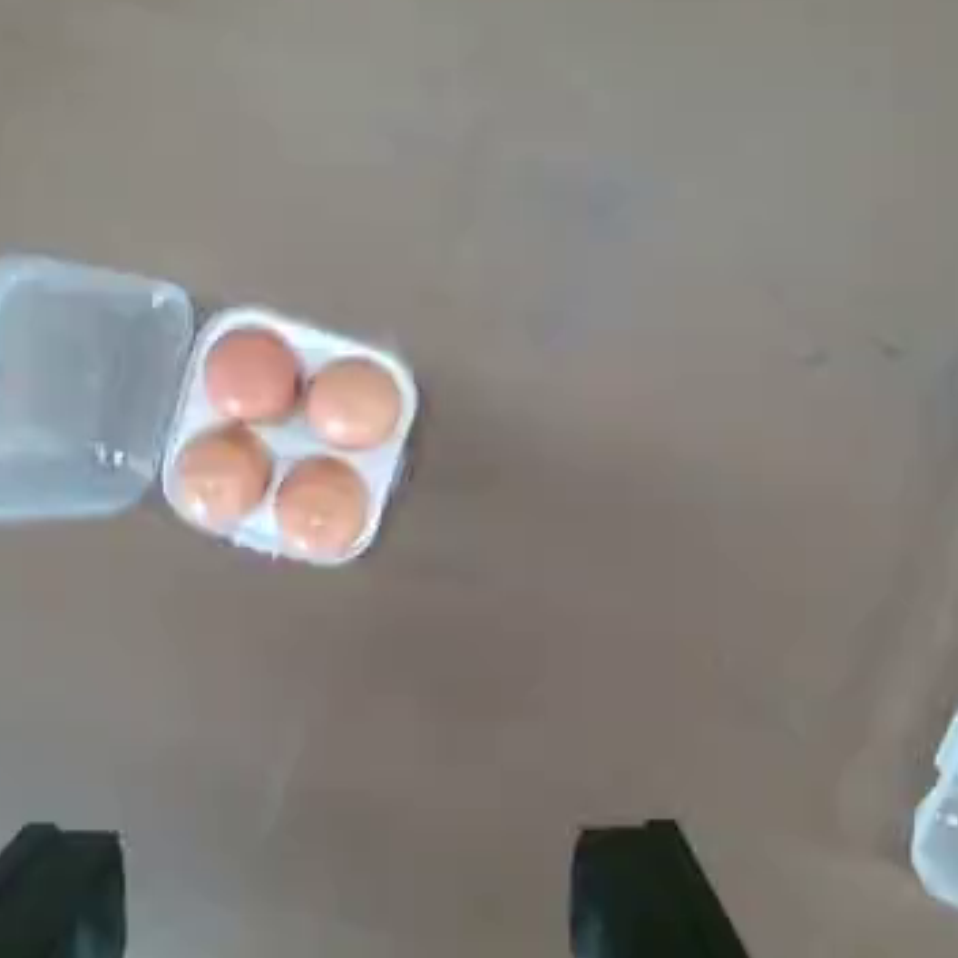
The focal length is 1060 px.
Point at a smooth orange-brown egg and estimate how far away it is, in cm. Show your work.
Pixel: (349, 406)
Opposite edges: (306, 404), (401, 404)
Apparent span = 401 - 306 = 95 px
True span ≈ 4.2 cm
Depth = focal length × true span / apparent span = 1060 × 4.2 / 95 = 46.9 cm
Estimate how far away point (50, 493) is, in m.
0.44
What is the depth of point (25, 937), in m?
0.11
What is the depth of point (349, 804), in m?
0.55
